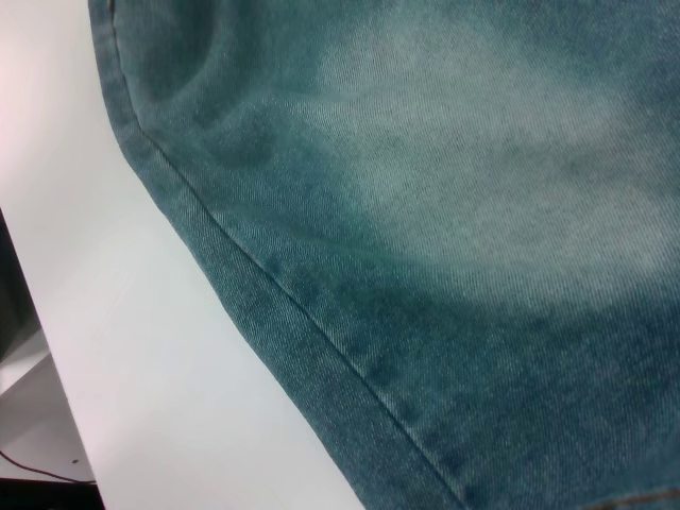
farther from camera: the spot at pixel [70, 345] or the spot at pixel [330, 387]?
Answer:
The spot at pixel [70, 345]
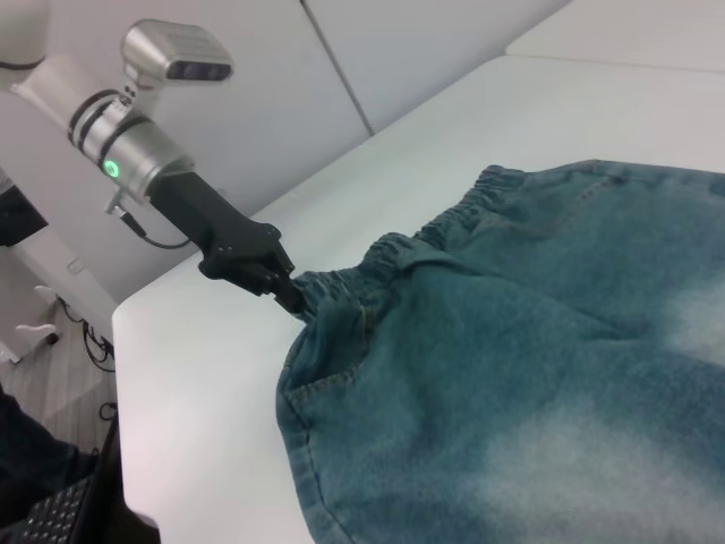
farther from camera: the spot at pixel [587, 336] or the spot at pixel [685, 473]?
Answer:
The spot at pixel [587, 336]
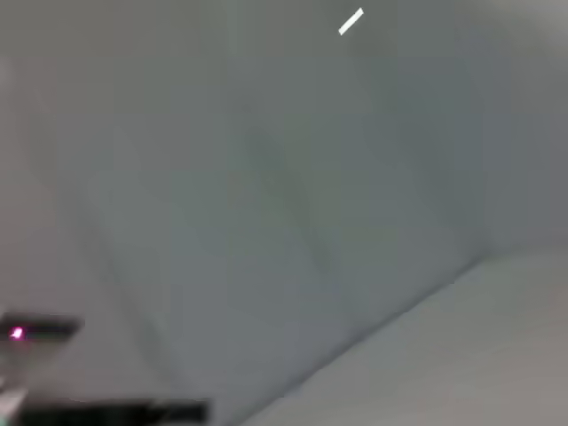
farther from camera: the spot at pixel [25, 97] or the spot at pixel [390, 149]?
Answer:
The spot at pixel [390, 149]
